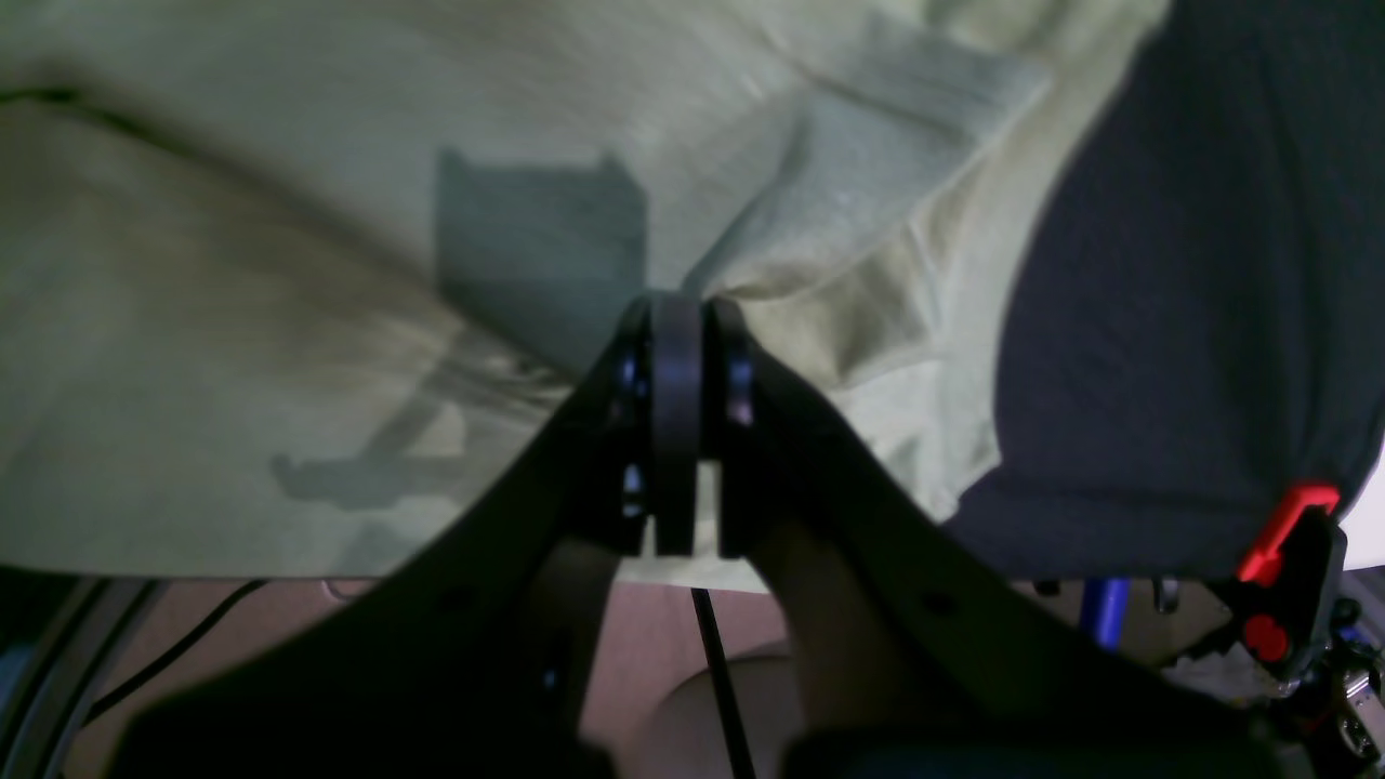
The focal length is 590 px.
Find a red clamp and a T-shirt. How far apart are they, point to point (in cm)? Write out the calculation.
Red clamp: at (1289, 519), depth ≈ 28.0 cm
T-shirt: at (269, 216), depth ≈ 14.3 cm
Gap in the image plane ≈ 40.2 cm
Depth gap = 28.0 − 14.3 = 13.7 cm
Distance = √(gap in the image plane² + depth gap²) = √(40.2² + 13.7²) = 42.5 cm
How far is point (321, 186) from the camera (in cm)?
14.3
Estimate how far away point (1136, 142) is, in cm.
17.8
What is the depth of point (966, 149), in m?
0.167
